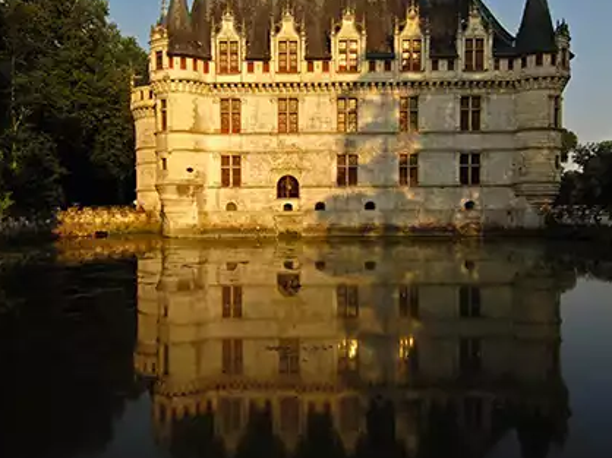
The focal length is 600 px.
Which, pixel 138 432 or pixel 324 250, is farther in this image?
pixel 324 250

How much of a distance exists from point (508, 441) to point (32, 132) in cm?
3830

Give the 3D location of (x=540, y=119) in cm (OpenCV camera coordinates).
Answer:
(1340, -627, 3353)

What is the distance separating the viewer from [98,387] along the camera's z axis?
8097 millimetres

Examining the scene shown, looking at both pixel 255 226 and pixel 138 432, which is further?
pixel 255 226

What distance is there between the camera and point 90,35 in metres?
44.9

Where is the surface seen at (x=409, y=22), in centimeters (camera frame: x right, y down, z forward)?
(607, -1212, 3474)

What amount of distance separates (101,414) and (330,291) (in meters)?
8.78

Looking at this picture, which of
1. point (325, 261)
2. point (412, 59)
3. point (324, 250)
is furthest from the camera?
point (412, 59)

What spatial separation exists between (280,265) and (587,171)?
4200 cm

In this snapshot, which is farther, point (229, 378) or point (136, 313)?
point (136, 313)

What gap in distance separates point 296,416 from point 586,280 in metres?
14.1

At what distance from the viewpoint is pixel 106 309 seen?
1352 cm

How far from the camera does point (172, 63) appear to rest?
33418 millimetres

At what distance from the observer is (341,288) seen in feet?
51.9

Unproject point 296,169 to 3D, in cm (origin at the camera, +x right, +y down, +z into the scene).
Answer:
(-55, -358, 3548)

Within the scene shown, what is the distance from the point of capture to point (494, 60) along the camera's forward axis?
113ft

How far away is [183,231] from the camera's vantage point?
34.6 meters

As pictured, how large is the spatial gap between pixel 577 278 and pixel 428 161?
59.5 ft

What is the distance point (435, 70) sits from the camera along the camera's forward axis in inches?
1374

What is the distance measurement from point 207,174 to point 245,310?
23363 mm

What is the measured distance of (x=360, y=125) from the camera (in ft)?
116

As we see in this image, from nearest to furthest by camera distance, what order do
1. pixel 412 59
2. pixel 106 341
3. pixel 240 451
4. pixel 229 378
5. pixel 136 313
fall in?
1. pixel 240 451
2. pixel 229 378
3. pixel 106 341
4. pixel 136 313
5. pixel 412 59
